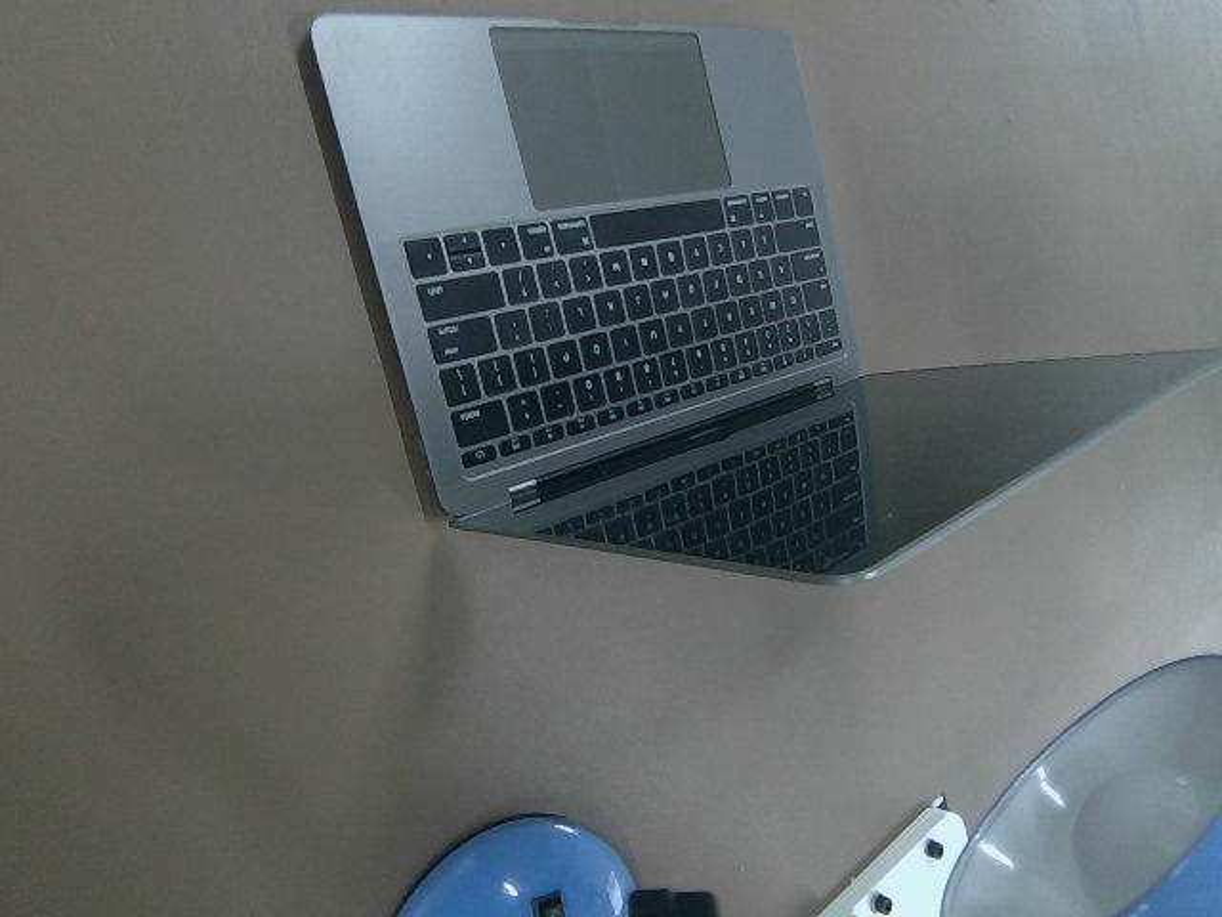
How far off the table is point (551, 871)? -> It's 1.9 cm up.
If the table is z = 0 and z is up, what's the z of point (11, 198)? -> Its height is 0.0 cm.
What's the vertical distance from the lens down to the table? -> It's 32.9 cm up.
